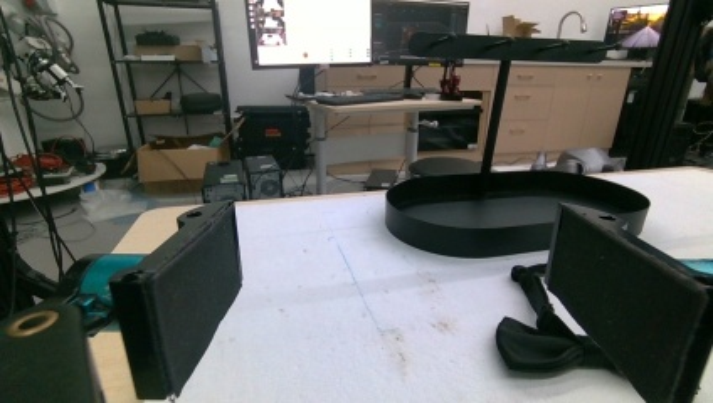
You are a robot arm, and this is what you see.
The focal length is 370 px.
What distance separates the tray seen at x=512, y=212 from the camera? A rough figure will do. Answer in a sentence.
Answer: The distance between the lens and the tray seen at x=512, y=212 is 0.44 metres.
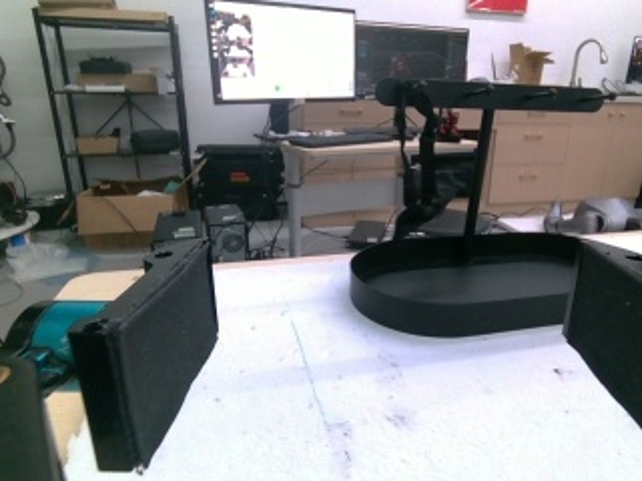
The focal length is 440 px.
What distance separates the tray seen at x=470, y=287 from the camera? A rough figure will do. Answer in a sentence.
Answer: The distance between the lens and the tray seen at x=470, y=287 is 0.43 metres.
